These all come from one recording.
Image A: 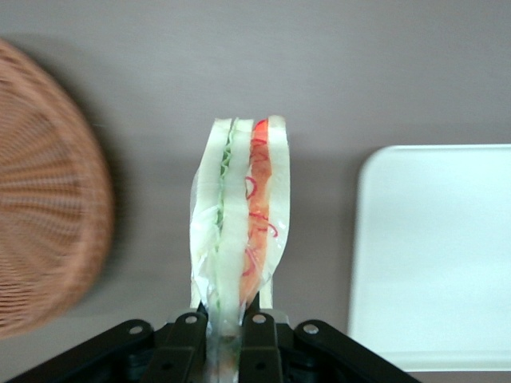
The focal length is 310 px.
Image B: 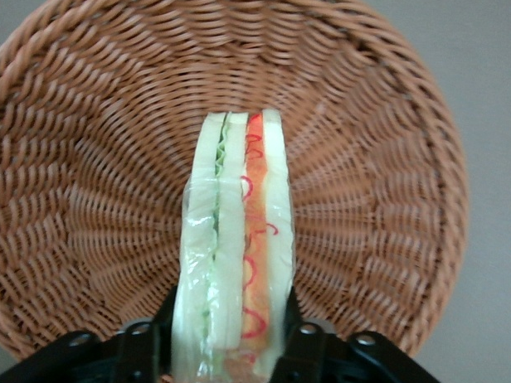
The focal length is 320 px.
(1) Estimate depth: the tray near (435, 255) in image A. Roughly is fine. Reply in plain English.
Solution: It's 33 cm away.
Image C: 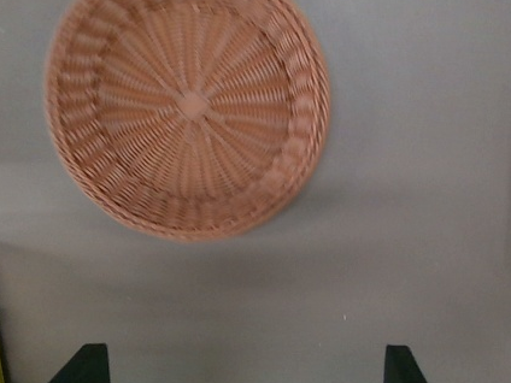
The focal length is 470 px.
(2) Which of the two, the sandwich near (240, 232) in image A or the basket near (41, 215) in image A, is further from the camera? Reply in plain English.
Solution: The basket is more distant.
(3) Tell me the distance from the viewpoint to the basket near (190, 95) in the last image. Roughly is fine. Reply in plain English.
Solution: 53 cm or so.
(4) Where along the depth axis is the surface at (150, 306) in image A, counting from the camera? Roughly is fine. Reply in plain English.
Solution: Estimated at 35 cm.
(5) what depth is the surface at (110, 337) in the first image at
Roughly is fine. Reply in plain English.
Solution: Roughly 11 cm.
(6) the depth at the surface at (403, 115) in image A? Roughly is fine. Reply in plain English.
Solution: I'd estimate 30 cm.
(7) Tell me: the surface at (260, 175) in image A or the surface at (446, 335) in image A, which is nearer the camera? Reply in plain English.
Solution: The surface at (260, 175) in image A is the nearer one.
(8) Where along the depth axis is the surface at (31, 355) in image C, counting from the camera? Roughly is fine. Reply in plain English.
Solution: I'd estimate 63 cm.
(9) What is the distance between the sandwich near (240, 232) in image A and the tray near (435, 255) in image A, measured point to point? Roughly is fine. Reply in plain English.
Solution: 29 cm or so.
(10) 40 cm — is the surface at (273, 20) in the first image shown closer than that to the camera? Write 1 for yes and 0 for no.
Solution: 1
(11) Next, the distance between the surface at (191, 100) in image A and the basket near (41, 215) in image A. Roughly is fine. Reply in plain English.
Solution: roughly 19 cm
